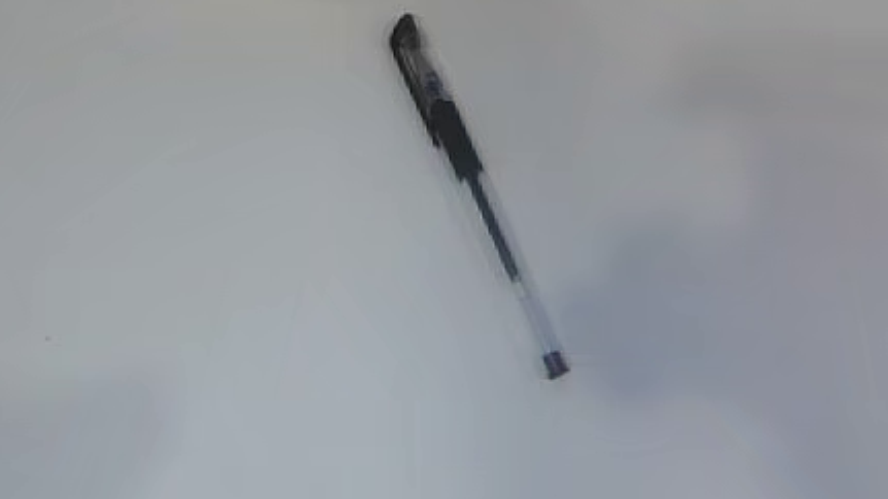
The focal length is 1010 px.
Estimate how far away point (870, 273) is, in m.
0.40
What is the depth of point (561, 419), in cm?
36.9
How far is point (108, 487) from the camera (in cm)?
34.1
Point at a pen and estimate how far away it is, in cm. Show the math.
Position in the image: (423, 83)
Edge pixels: (396, 23), (563, 373)
Size in pixels = √((563 - 396)² + (373 - 23)²) = 388 px
Actual size ≈ 14.9 cm
Depth = focal length · actual size / size in pixels = 1010 · 14.9 / 388 = 38.8 cm
